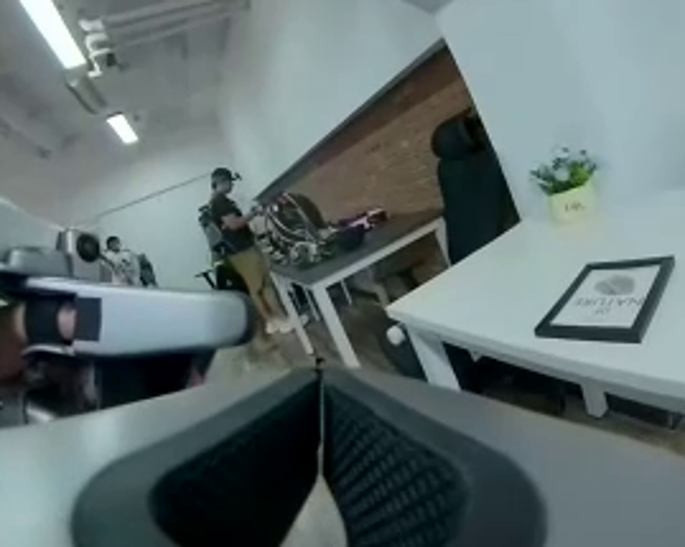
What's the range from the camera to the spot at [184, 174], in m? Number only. 4.83
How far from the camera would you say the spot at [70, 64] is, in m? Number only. 2.26
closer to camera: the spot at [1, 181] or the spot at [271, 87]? spot at [271, 87]
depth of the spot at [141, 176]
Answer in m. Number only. 4.65
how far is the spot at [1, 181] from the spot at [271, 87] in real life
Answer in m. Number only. 4.24
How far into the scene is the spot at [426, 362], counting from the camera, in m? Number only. 0.94
